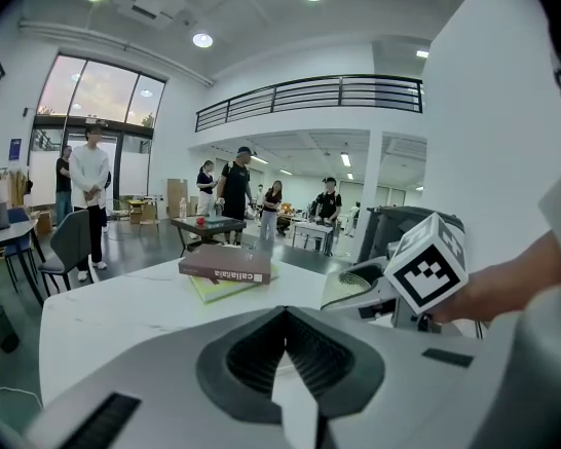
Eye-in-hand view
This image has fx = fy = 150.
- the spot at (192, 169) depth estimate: 5.11 metres
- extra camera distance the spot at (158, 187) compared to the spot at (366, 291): 4.07 metres
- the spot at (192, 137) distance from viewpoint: 4.79 metres
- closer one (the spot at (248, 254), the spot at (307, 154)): the spot at (248, 254)
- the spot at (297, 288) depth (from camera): 0.43 metres
